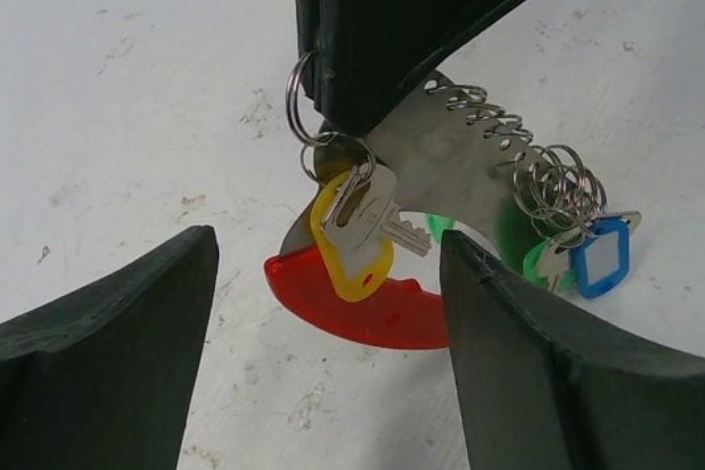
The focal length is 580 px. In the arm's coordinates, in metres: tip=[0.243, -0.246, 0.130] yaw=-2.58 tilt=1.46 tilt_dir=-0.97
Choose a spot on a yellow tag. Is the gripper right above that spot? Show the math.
Yellow tag: at (355, 290)
Going straight down, the gripper lands at: (340, 259)
Offset right in the picture ≈ 0.000 m
Offset up in the picture ≈ -0.004 m
Picture right, in the arm's axes = (cos(yaw), sin(yaw)) = (cos(-2.58), sin(-2.58)) = (-0.846, -0.533)
Picture up, in the arm's axes = (-sin(yaw), cos(yaw)) = (0.533, -0.846)
Move = offset right · picture right + offset up · picture up = 0.000 · (-0.846, -0.533) + (-0.004) · (0.533, -0.846) = (-0.002, 0.003) m
New position = tip + move = (0.243, -0.246) + (-0.002, 0.003) = (0.241, -0.243) m
Length of the move = √((-0.002)² + 0.003²) = 0.004 m
Lined up (within 0.02 m)? 0.004 < 0.02, so yes
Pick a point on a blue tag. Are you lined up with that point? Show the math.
Blue tag: at (600, 256)
Going straight down, the gripper lands at: (340, 259)
Offset right in the picture ≈ 0.079 m
Offset up in the picture ≈ 0.027 m
Picture right, in the arm's axes = (cos(yaw), sin(yaw)) = (cos(-2.58), sin(-2.58)) = (-0.846, -0.533)
Picture up, in the arm's axes = (-sin(yaw), cos(yaw)) = (0.533, -0.846)
Move = offset right · picture right + offset up · picture up = 0.079 · (-0.846, -0.533) + 0.027 · (0.533, -0.846) = (-0.052, -0.065) m
New position = tip + move = (0.243, -0.246) + (-0.052, -0.065) = (0.191, -0.311) m
Length of the move = √((-0.052)² + (-0.065)²) = 0.083 m
Lined up (within 0.02 m)? 0.083 ≥ 0.02, so no
